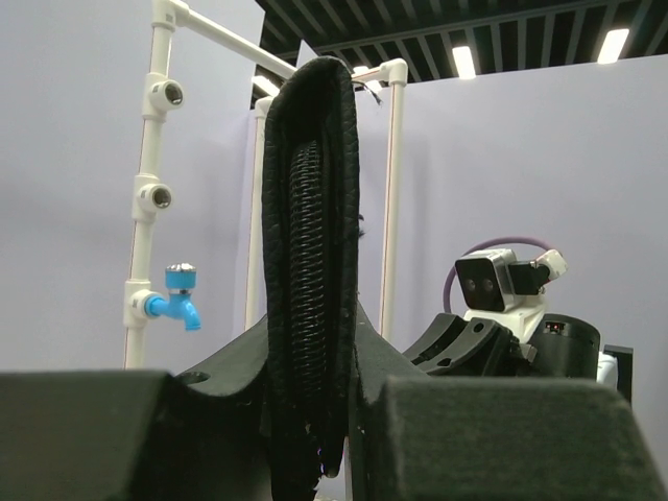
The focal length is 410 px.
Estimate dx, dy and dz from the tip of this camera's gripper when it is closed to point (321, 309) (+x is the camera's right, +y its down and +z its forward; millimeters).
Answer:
(4, -9, -72)

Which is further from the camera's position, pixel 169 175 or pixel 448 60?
pixel 448 60

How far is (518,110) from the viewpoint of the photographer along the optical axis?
0.791 m

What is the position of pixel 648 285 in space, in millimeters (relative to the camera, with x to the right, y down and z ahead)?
(542, 52, 702)

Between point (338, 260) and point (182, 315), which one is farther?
point (182, 315)

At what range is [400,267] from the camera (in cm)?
89.3

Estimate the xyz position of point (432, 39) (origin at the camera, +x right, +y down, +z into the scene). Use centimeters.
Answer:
(63.4, -143.2, 268.5)

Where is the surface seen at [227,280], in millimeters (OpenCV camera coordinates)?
(-284, 64, 1059)

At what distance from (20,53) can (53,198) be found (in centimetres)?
22.6

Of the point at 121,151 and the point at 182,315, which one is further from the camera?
the point at 121,151

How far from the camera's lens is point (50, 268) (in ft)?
2.241

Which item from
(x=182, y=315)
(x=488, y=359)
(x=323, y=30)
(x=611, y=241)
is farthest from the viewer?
(x=323, y=30)

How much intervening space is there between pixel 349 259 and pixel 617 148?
83.8 cm

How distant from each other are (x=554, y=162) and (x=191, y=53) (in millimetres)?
804

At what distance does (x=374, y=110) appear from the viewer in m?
0.917

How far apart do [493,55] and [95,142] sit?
283.4cm

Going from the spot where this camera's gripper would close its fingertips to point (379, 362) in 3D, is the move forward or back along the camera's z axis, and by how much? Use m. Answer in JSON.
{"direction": "back", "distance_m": 0.064}

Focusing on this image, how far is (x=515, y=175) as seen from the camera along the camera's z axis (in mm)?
795

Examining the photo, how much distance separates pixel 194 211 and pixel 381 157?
449mm

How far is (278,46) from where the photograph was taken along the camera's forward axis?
2.916 metres

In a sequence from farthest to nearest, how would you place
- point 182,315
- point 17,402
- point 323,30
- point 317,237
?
1. point 323,30
2. point 182,315
3. point 317,237
4. point 17,402

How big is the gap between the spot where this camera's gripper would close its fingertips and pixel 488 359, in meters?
0.148

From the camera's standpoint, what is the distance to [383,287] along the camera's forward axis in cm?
75.0

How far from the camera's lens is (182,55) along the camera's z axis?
892mm

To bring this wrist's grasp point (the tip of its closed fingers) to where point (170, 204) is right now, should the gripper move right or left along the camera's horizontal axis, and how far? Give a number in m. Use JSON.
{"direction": "left", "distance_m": 0.226}

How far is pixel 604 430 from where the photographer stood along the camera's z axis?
31mm

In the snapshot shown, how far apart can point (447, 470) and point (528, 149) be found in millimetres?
866
